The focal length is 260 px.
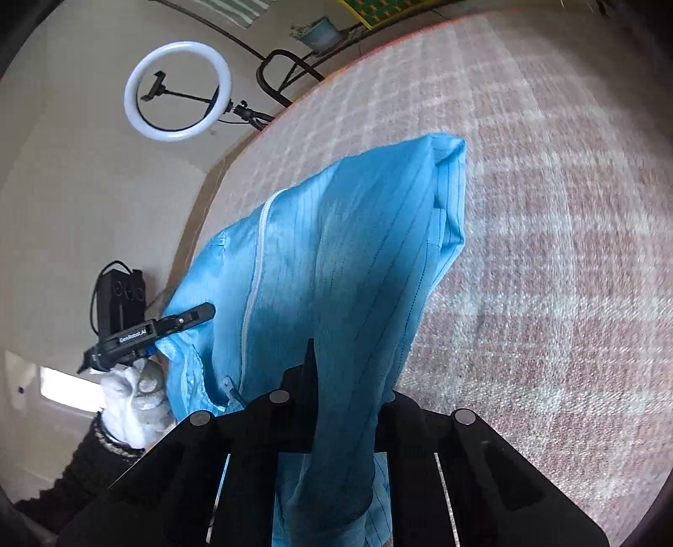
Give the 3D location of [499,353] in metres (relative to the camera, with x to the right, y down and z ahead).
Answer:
(0.078, 0.033, 0.100)

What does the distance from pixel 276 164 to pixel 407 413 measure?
15.41 inches

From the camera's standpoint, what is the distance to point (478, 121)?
137 mm

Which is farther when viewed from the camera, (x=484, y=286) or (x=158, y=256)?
(x=158, y=256)

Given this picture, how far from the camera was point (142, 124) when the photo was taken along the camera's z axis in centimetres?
37.4

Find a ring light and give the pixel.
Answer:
(179, 90)

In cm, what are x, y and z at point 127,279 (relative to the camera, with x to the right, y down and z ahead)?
(-25.0, -0.3, 24.5)

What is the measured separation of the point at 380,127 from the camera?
8.37 inches

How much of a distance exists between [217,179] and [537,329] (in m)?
2.38

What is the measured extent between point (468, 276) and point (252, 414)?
0.12 meters

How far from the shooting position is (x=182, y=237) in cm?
226.1

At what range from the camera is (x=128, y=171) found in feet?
5.63

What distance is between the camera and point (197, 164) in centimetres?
222.9

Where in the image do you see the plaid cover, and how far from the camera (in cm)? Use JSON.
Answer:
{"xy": [547, 252], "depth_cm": 9.4}

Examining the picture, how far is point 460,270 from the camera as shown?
0.12 metres

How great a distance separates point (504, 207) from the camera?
0.11m

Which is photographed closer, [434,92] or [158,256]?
[434,92]

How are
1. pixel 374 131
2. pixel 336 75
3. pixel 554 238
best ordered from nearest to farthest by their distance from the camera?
pixel 554 238
pixel 374 131
pixel 336 75

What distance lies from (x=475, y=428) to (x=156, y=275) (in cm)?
264.7
